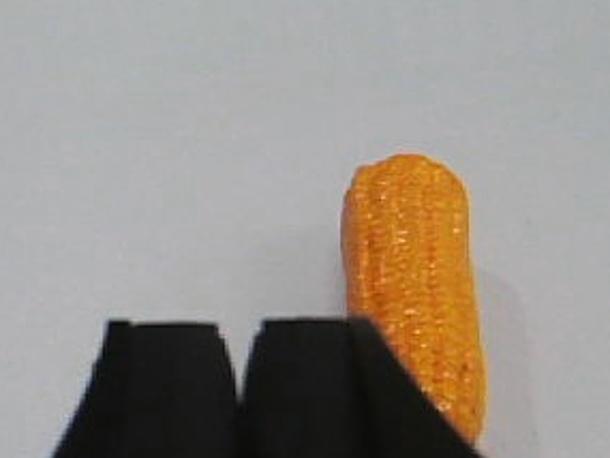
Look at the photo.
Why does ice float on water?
Ice floats because it is less dense than liquid water.

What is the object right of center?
An orange-yellow ear of corn

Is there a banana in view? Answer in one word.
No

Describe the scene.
A shiny orange-yellow ear of corn lies on a plain, pale grey surface. Two dark gripper fingers reach in from the bottom of the picture, and one partly covers the corn's lower end.

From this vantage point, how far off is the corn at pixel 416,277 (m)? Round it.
0.34 metres

